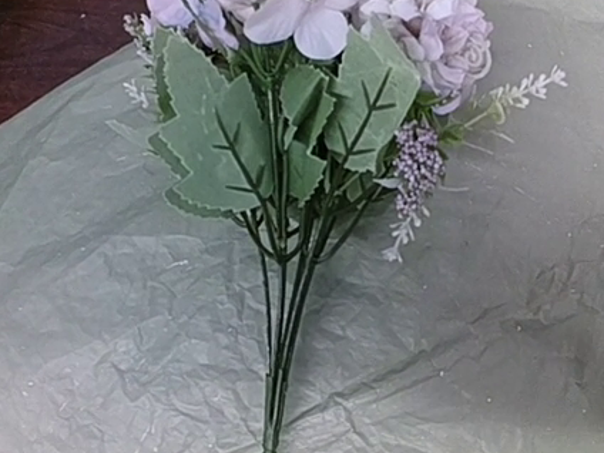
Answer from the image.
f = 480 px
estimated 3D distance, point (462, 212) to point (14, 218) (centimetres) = 25.7
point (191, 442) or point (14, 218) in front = point (191, 442)
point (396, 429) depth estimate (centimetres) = 19.6
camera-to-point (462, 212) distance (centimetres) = 22.0
